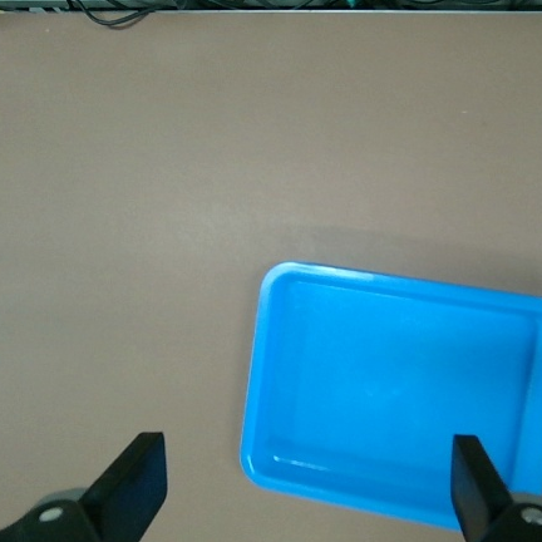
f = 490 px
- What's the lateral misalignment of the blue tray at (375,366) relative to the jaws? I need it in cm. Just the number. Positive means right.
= 5.2
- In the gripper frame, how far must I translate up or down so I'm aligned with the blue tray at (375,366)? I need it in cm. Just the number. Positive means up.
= -7.3
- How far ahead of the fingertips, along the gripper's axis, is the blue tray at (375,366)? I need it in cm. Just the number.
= 39.0
